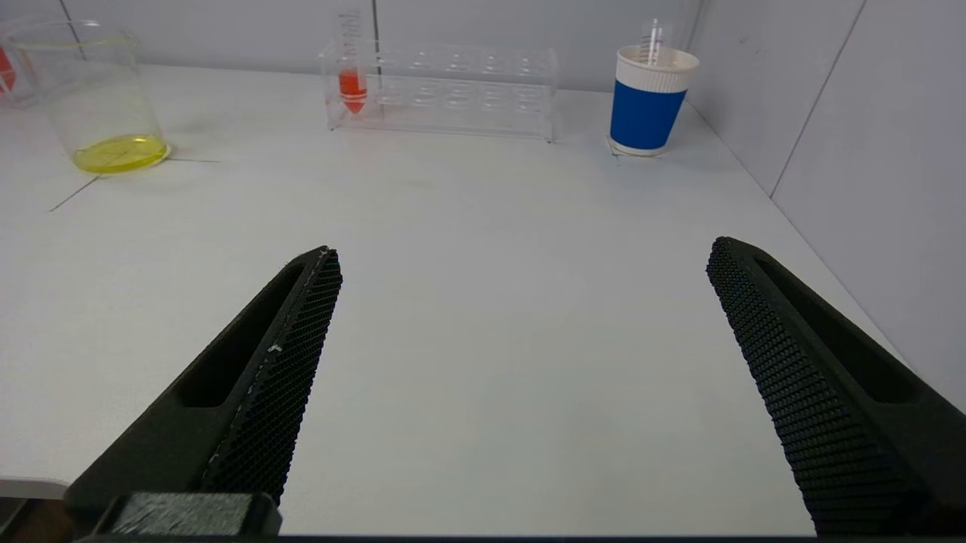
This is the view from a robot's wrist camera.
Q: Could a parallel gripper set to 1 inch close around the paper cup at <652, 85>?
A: nope
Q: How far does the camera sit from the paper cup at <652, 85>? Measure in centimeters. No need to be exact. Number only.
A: 45
